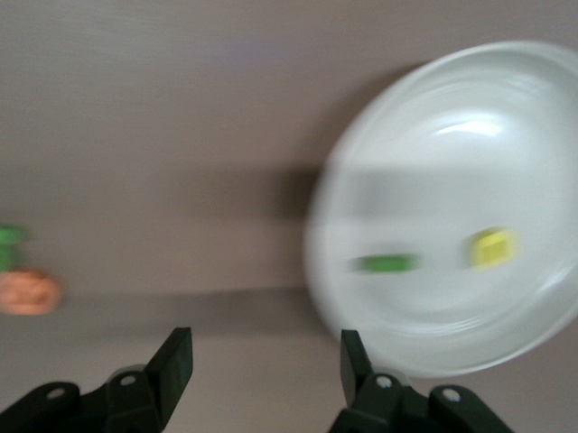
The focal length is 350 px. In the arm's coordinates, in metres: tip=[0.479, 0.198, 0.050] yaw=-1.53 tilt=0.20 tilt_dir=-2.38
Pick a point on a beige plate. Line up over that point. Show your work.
Beige plate: at (542, 116)
Spot straight below the gripper: (260, 289)
Offset right in the picture: about 0.167 m
Offset up in the picture: about 0.103 m
Picture right, in the arm's axes = (cos(yaw), sin(yaw)) = (cos(-1.53), sin(-1.53)) = (0.041, -0.999)
Picture up, in the arm's axes = (-sin(yaw), cos(yaw)) = (0.999, 0.041)
Move = offset right * picture right + offset up * picture up = 0.167 * (0.041, -0.999) + 0.103 * (0.999, 0.041) = (0.110, -0.163) m
Goal = tip + move = (0.479, 0.198) + (0.110, -0.163) = (0.589, 0.035) m
Length of the move = sqrt(0.110^2 + (-0.163)^2) = 0.197 m
Lined up to begin with (within 0.02 m)? 0.197 >= 0.02, so no
